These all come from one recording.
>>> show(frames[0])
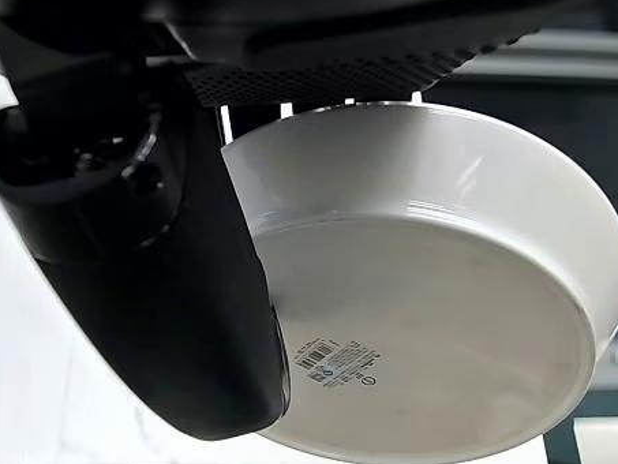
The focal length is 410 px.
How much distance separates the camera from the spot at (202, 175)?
2.3 in
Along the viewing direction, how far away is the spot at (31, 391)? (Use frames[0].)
27.7 in
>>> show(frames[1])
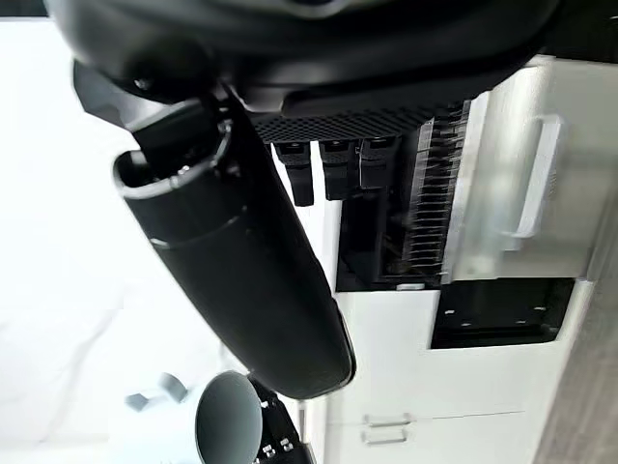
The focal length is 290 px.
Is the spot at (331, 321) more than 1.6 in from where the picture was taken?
Yep
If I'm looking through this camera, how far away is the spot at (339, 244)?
22.6 in
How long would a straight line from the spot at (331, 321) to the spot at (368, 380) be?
26.3 in
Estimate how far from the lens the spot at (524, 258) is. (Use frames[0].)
4.1 in
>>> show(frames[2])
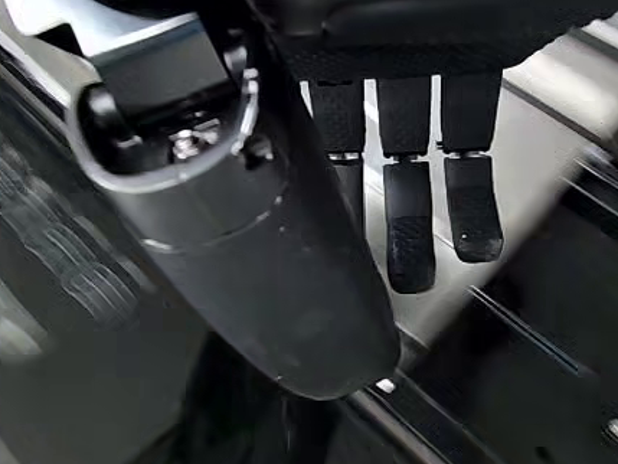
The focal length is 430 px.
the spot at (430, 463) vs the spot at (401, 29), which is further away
The spot at (430, 463)
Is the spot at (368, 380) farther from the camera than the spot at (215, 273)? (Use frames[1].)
Yep
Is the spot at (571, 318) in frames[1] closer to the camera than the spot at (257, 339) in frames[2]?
Nope
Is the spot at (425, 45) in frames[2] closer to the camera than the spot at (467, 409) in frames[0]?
Yep
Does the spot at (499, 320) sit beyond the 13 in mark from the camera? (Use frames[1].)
Yep
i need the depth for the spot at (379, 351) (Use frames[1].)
25.8 in
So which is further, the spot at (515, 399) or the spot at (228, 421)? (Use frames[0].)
The spot at (515, 399)
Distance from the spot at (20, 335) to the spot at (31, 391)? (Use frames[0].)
4.1 in
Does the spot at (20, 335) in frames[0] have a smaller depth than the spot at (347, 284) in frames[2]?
Nope
